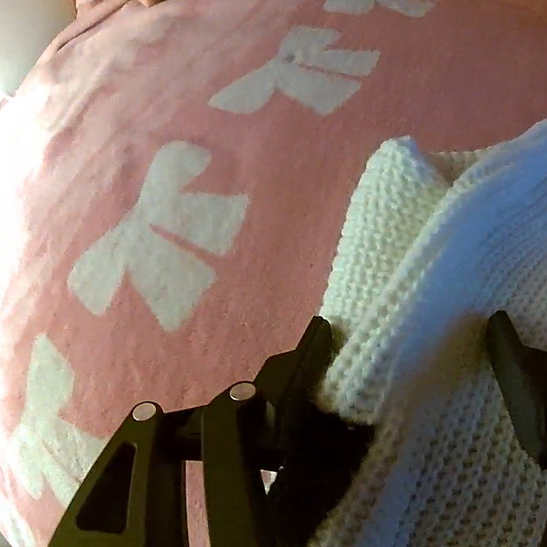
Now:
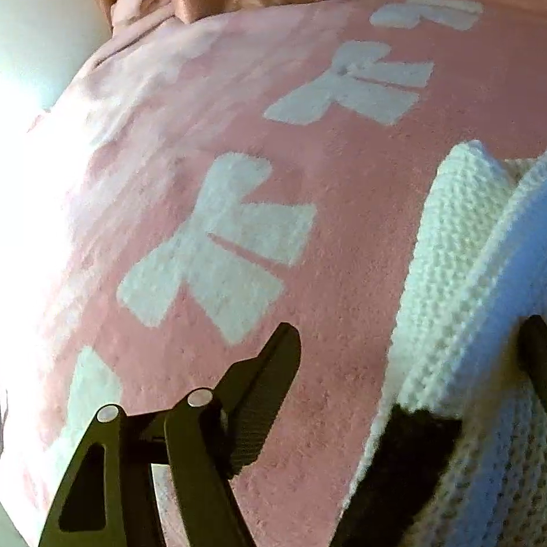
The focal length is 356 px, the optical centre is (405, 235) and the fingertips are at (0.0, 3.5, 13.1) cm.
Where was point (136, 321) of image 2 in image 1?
[85, 308]
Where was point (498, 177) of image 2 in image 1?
[425, 178]
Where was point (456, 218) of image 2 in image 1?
[379, 218]
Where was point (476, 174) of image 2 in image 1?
[402, 173]
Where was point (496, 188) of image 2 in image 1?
[423, 188]
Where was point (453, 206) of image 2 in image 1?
[377, 205]
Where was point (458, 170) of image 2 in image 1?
[384, 168]
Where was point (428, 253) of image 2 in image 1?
[349, 252]
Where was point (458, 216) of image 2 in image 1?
[381, 216]
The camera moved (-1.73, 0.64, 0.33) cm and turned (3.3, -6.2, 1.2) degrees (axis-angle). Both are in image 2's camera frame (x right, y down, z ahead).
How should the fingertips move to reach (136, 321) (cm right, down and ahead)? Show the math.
In image 1: (85, 308)
Lens distortion: too large to triangulate
Depth ~ 14.0 cm
Right of the camera ~ -13.8 cm
Down from the camera ~ 4.4 cm
Offset = (right, down, depth) - fingertips = (-13.8, 4.4, 14.0) - (0.0, 3.5, 13.1) = (-13.8, 0.9, 0.9) cm
Is that point where the fingertips would close? no
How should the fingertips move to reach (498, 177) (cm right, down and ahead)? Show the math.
In image 1: (425, 178)
Lens distortion: too large to triangulate
Depth ~ 14.5 cm
Right of the camera = (x - centre x) * depth / focal length = (498 - 405) * 14.5 / 356 = 3.8 cm
Down from the camera = (y - centre y) * depth / focal length = (177 - 235) * 14.5 / 356 = -2.4 cm
Offset = (right, down, depth) - fingertips = (3.8, -2.4, 14.5) - (0.0, 3.5, 13.1) = (3.8, -5.9, 1.4) cm
Is that point where the fingertips would close? no
